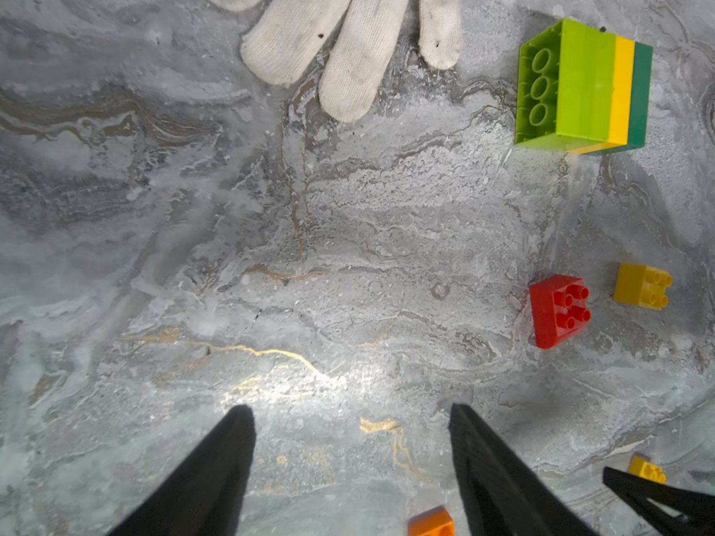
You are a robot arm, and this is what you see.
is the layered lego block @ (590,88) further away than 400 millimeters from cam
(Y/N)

N.

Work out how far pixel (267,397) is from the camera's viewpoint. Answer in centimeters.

It's about 17.1 centimeters away.

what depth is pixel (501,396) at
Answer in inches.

About 9.2 inches.

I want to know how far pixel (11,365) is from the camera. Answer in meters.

I'd estimate 0.131 meters.

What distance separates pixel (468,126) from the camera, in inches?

I'd say 7.7 inches.

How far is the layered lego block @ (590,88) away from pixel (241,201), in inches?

About 9.0 inches, straight-line.

